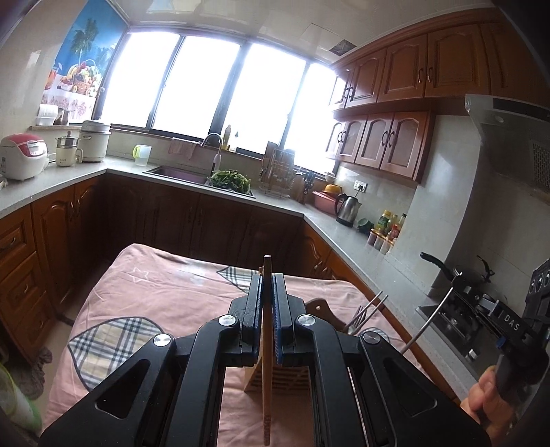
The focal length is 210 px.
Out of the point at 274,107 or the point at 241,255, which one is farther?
the point at 274,107

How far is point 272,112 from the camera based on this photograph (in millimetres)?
1885

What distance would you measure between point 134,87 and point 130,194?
1291mm

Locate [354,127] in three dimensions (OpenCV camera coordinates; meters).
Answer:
(0.725, -0.793, 1.466)

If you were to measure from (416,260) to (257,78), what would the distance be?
2.02 metres

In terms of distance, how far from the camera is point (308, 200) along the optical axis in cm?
188.2

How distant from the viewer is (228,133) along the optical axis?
170.6 centimetres

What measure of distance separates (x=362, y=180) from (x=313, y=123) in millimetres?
800

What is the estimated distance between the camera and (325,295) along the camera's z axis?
0.64 metres

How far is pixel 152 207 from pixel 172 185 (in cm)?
20.2

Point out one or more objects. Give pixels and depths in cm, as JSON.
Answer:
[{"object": "pink cloth", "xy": [165, 292], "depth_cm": 44.0}, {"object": "wooden chopstick", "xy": [266, 378], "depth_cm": 11.6}]

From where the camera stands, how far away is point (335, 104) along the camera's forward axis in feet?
5.21

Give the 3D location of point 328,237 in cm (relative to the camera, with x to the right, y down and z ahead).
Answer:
(34.4, 6.3, 110.6)

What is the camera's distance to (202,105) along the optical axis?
5.703 feet

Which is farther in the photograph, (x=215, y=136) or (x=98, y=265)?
(x=215, y=136)

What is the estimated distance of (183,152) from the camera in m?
1.66

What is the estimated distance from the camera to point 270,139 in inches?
77.44

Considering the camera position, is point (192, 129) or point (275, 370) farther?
point (192, 129)
